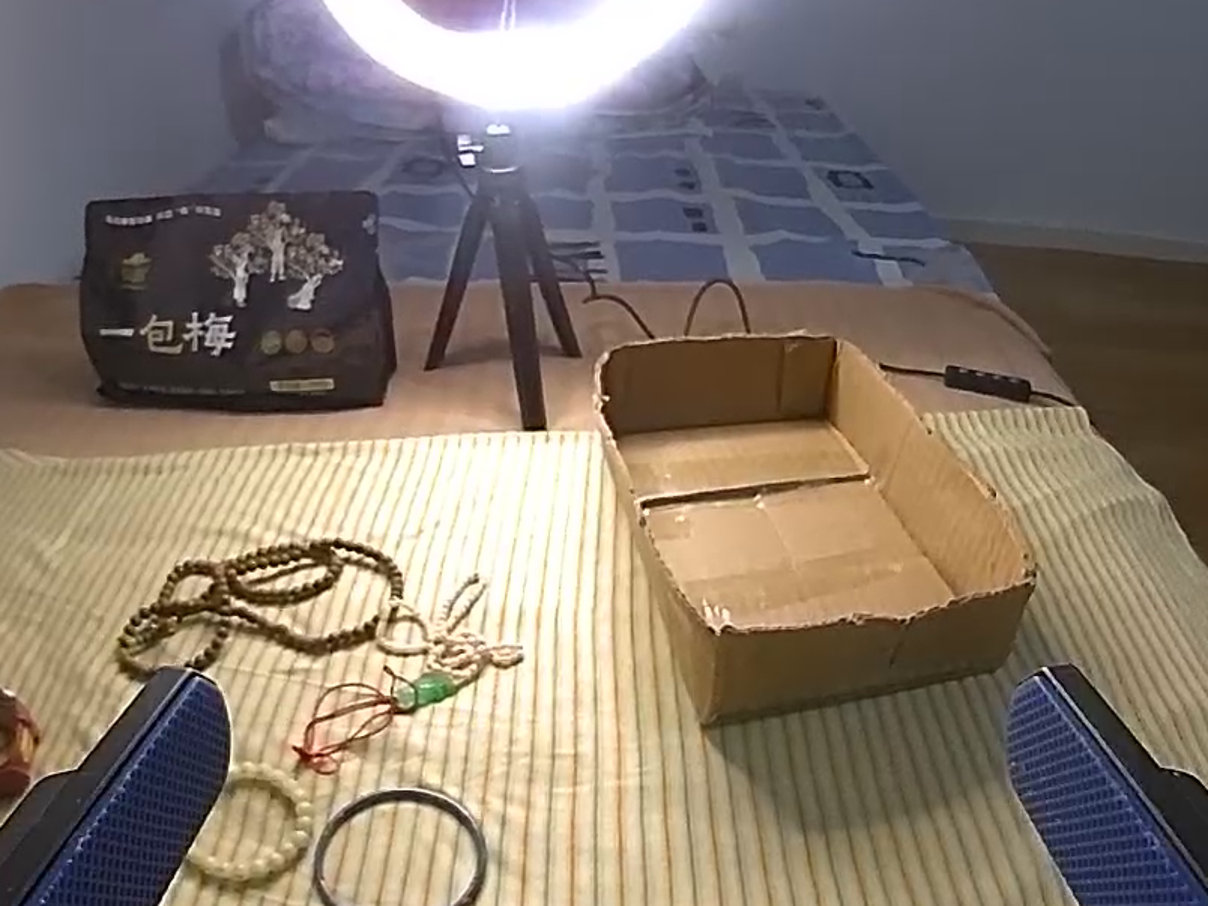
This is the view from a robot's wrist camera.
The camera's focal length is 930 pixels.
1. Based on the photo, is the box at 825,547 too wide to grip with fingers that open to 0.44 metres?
no
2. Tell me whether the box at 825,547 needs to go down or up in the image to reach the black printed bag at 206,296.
up
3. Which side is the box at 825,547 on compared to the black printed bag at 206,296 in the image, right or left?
right
